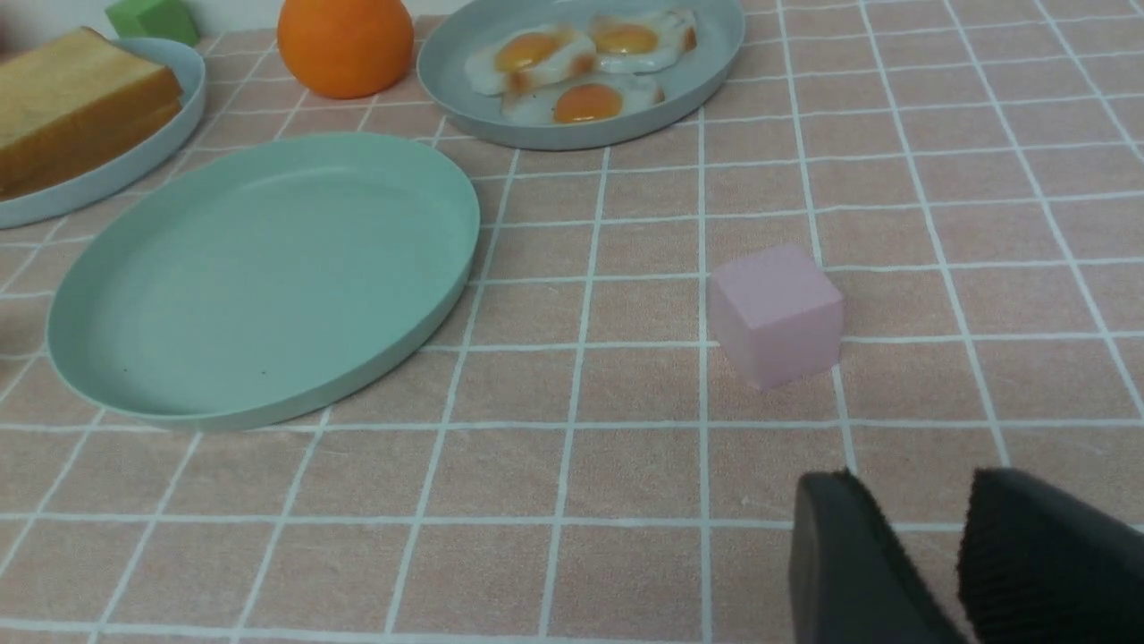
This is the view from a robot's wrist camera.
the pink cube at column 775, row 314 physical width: 5.0cm
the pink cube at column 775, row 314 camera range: 27.1cm
